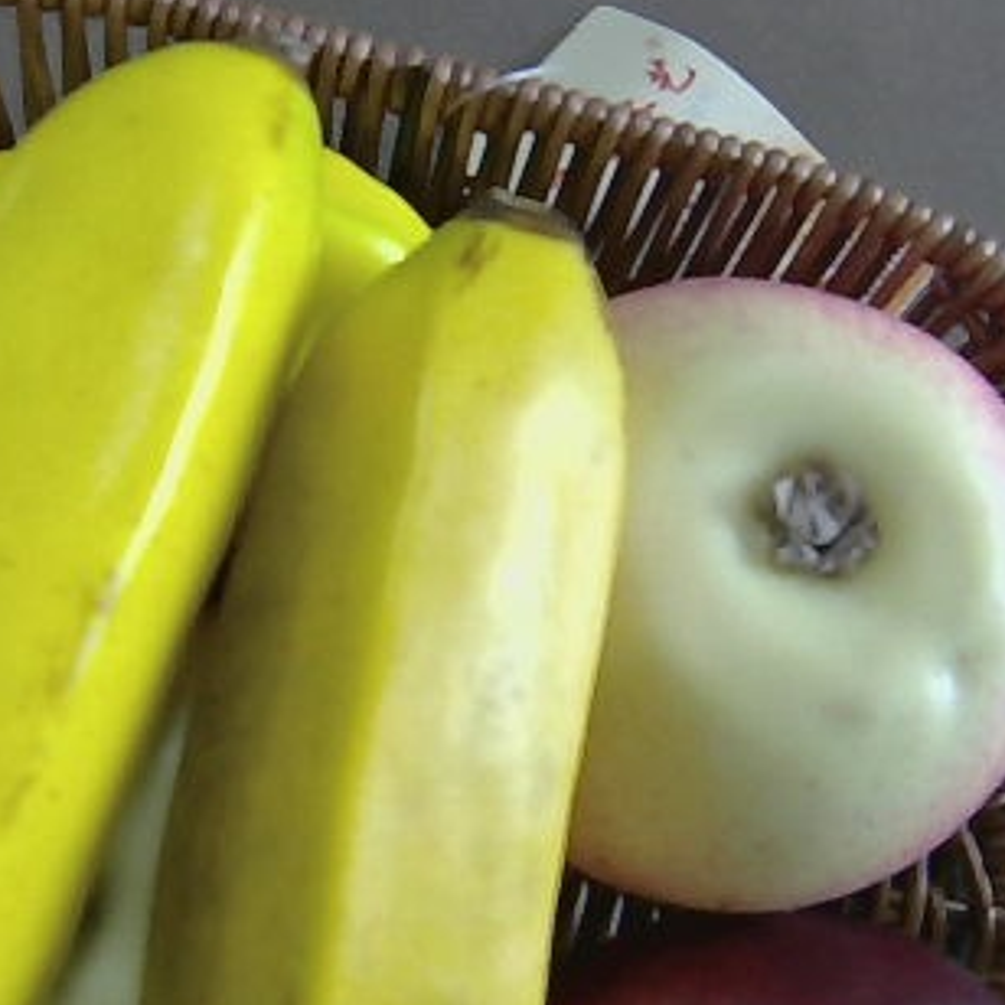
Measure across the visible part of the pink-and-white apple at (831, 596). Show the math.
Physical size ~ 7.1 cm
Edge pixels: (809, 903), (854, 304)
Apparent size = sqrt((854 - 809)**2 + (903 - 304)**2) = 601 px
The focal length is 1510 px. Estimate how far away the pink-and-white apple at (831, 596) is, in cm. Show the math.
Depth = focal length * physical size / apparent size = 1510 * 7.1 / 601 = 17.8 cm
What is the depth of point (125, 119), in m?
0.156
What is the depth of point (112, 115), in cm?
15.6
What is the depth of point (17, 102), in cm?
23.4
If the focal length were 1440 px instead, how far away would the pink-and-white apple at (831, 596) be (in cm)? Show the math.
Depth = focal length * physical size / apparent size = 1440 * 7.1 / 601 = 17.0 cm
